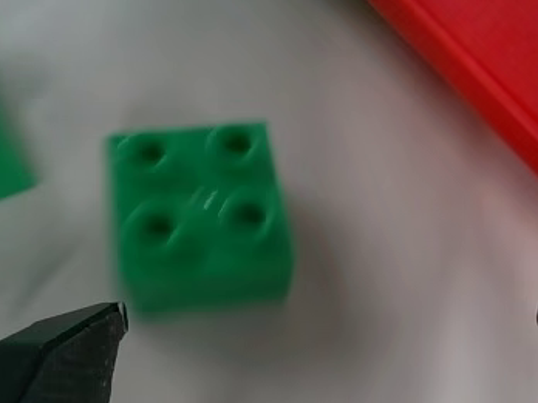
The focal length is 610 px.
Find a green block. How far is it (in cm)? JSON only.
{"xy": [203, 232], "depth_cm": 11.8}
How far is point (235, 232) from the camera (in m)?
0.120
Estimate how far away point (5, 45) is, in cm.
14.9
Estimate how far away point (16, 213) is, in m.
0.133
